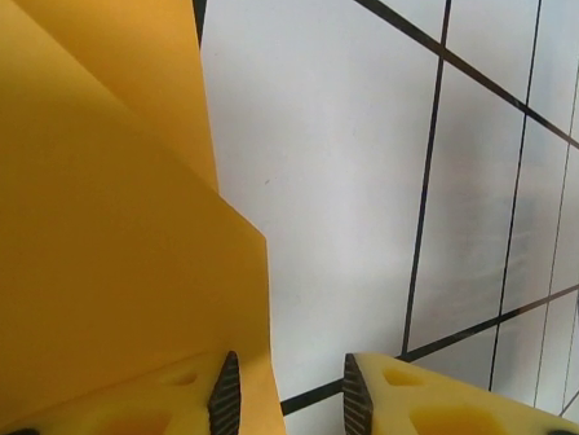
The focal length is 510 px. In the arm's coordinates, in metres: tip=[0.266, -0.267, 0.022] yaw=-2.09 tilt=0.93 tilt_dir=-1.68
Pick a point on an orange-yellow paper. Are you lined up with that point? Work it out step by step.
Orange-yellow paper: at (62, 255)
Spot straight below the gripper: (246, 356)
Offset right in the image ≈ -0.037 m
Offset up in the image ≈ 0.028 m
Image right, in the arm's axes = (cos(yaw), sin(yaw)) = (cos(-2.09), sin(-2.09)) = (-0.496, -0.868)
Image up, in the arm's axes = (-sin(yaw), cos(yaw)) = (0.868, -0.496)
Move = offset right × image right + offset up × image up = -0.037 × (-0.496, -0.868) + 0.028 × (0.868, -0.496) = (0.043, 0.018) m
New position = tip + move = (0.266, -0.267) + (0.043, 0.018) = (0.309, -0.249) m
Distance to move = √(0.043² + 0.018²) = 0.047 m
Lined up (within 0.02 m)? 0.047 ≥ 0.02, so no
